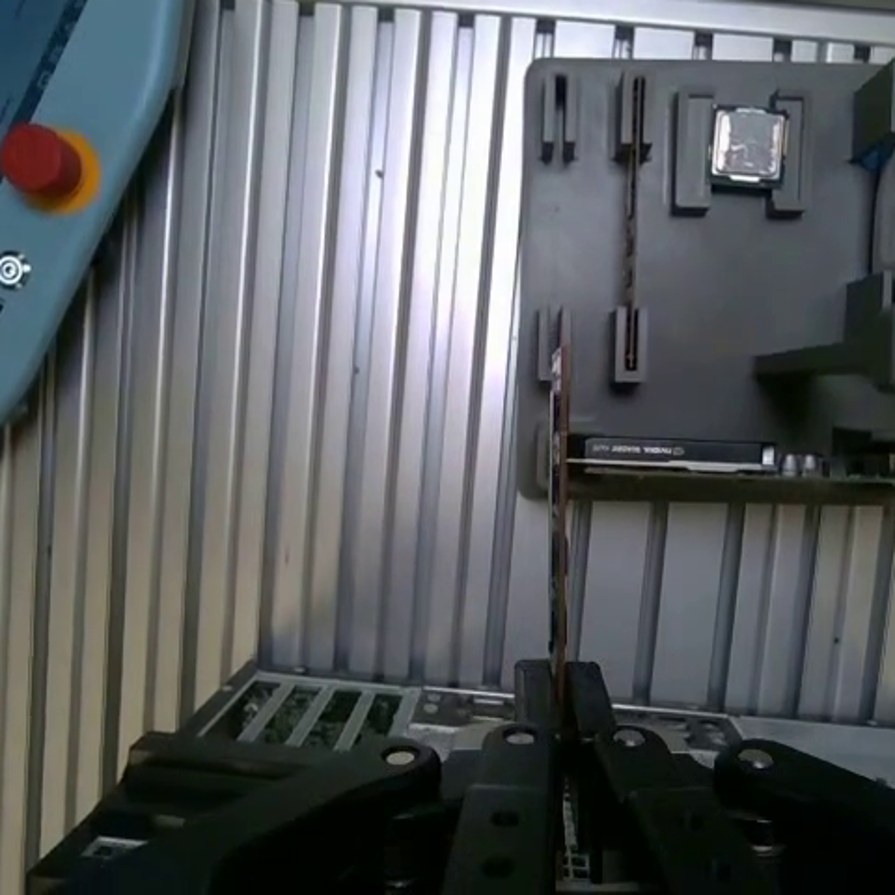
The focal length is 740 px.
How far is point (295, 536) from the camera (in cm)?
37.7
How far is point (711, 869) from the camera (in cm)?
8.0
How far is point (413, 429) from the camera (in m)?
0.374
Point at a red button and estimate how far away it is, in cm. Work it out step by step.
Pixel: (38, 159)
Endpoints: (18, 190), (60, 137)
Span in pixels = √((60 − 18)² + (190 − 137)²) = 68 px
Actual span ≈ 2.8 cm
Depth = focal length × actual span ÷ span in pixels = 740 × 2.8 ÷ 68 = 30.5 cm
